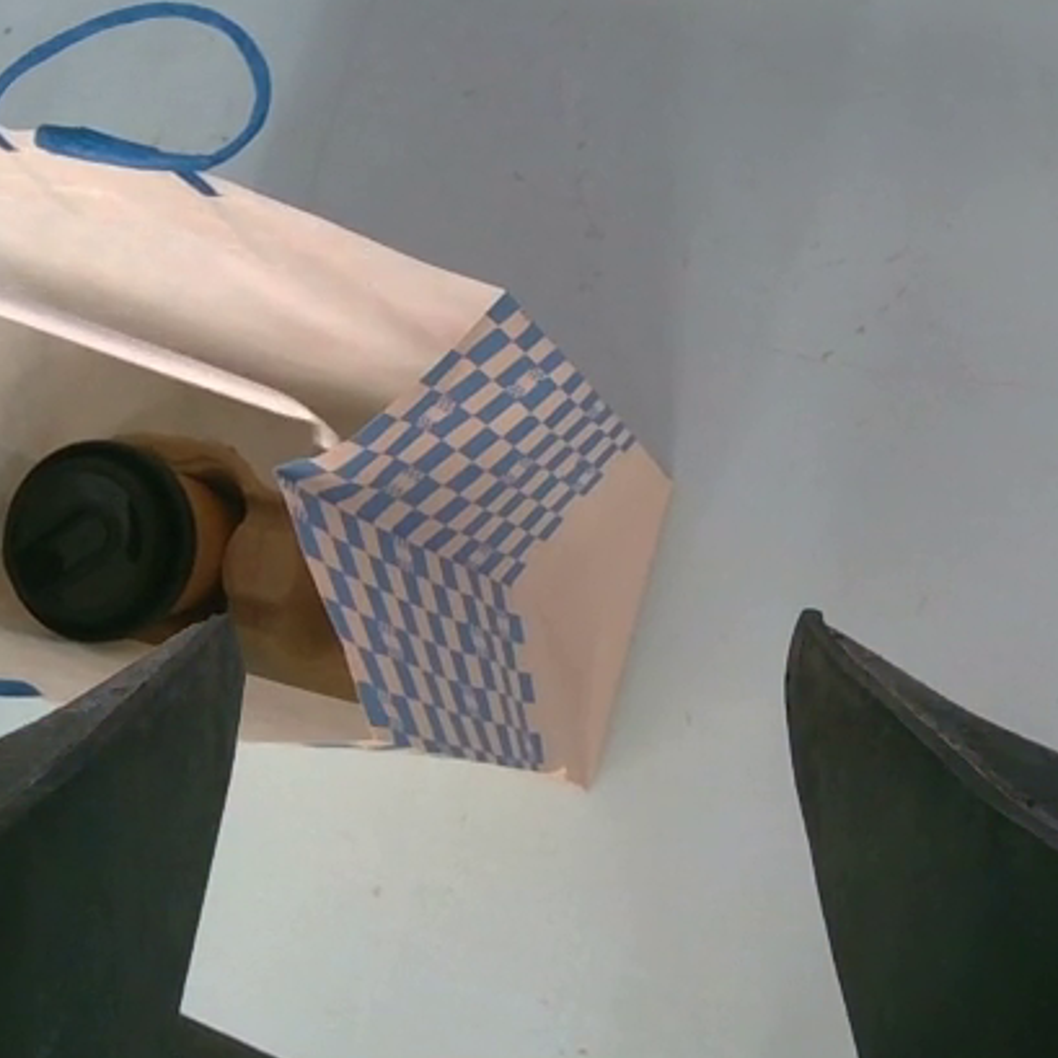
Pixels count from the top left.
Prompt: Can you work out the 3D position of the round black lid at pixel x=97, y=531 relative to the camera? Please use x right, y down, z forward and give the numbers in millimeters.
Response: (-182, 6, 476)

